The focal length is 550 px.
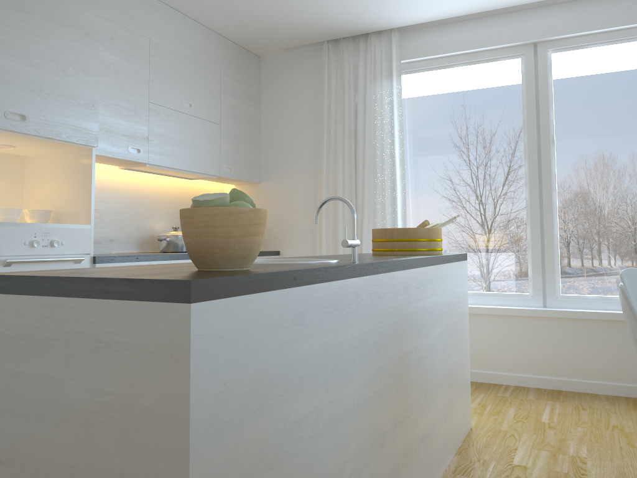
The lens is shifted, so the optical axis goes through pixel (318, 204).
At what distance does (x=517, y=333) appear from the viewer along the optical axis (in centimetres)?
391

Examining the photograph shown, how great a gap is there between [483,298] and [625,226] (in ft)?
3.52

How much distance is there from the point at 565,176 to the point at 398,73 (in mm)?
1484

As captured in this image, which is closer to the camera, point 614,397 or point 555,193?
point 614,397

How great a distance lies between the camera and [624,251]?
3.73 meters

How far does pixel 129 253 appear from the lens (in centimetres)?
379

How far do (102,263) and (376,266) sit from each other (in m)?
1.89

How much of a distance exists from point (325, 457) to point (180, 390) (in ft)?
1.96

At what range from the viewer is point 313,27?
4.33 metres

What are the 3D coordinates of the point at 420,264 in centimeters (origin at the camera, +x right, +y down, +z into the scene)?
(41, 24, 222)

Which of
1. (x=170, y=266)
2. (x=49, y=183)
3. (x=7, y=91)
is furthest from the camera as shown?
(x=49, y=183)

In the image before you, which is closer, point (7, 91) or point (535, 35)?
point (7, 91)

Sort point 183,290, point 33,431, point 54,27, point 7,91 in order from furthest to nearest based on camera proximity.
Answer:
point 54,27, point 7,91, point 33,431, point 183,290

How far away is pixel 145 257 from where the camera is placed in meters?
3.33

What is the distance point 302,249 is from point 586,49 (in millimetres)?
2640

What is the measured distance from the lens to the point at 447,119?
4.31 metres

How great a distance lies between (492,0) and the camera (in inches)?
153

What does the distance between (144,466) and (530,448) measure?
233 cm

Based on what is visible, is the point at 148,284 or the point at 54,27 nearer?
the point at 148,284

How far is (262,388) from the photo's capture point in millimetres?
1121

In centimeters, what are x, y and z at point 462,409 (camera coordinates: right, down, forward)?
(74, 105, 282)

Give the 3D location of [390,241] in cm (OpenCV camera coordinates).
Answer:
(37, 19, 284)

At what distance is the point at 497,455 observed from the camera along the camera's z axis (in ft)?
8.56
